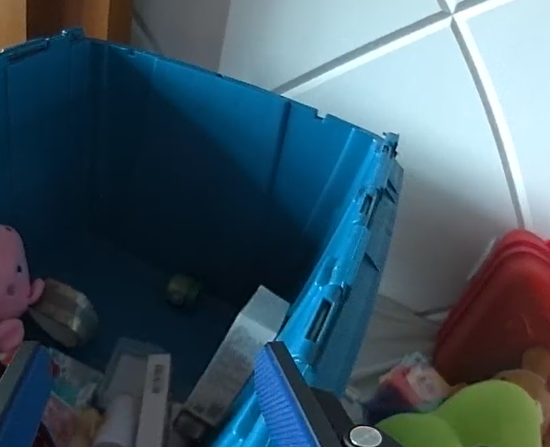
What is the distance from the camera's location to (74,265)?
54.6 cm

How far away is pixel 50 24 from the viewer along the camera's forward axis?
54.0 centimetres

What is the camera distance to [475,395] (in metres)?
0.376

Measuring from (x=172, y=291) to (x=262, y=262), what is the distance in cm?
11.9

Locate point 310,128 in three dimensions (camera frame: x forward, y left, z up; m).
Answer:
(0.442, -0.039, 0.095)

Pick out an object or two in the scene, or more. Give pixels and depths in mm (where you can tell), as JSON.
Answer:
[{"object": "green plush", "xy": [470, 426], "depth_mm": 345}, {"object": "blue plastic crate", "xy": [335, 319], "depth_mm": 207}, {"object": "long grey box", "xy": [152, 405], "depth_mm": 363}, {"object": "red toy suitcase", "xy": [549, 312]}, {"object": "pink pig plush", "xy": [2, 269], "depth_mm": 382}]

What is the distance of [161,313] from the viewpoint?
0.530 metres

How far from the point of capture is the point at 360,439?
0.264ft

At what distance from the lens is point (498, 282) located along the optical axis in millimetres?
486

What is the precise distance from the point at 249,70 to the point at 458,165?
321 millimetres

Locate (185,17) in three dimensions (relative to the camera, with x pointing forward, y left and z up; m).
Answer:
(0.591, 0.117, 0.304)

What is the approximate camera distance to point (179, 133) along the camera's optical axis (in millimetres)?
490

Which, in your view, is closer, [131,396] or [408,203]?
[131,396]

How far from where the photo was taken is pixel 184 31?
60.4 centimetres

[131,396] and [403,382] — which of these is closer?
[131,396]

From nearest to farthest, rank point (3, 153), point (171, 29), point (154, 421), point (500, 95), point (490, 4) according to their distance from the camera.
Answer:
1. point (154, 421)
2. point (3, 153)
3. point (490, 4)
4. point (500, 95)
5. point (171, 29)

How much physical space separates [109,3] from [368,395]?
60.2 cm

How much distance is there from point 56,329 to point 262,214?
0.266 meters
